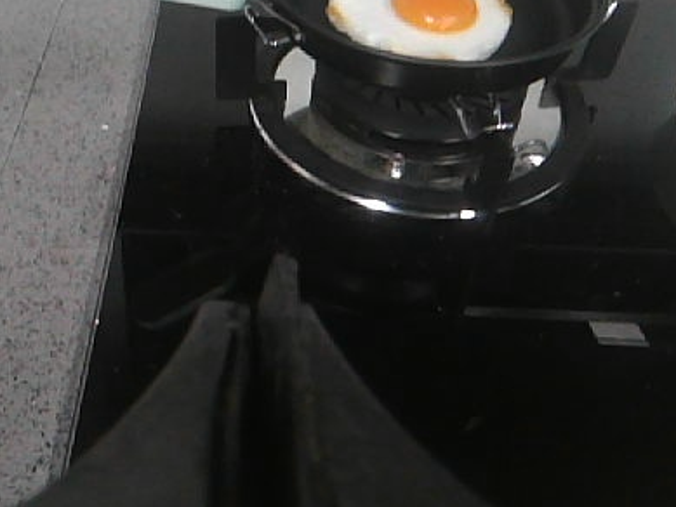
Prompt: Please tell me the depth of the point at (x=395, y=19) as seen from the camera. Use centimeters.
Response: 39.2

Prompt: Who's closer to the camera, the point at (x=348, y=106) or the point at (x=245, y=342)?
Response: point at (x=245, y=342)

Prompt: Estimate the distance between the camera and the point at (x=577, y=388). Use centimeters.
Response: 35.3

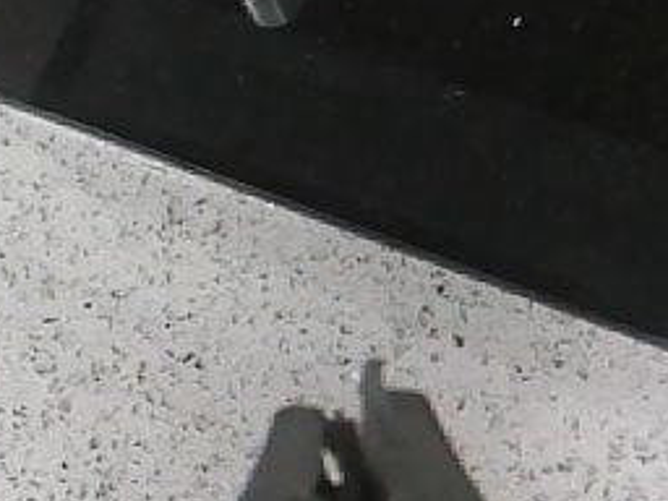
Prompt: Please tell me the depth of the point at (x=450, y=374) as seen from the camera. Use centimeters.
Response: 27.1

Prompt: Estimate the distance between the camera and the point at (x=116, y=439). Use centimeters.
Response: 27.9

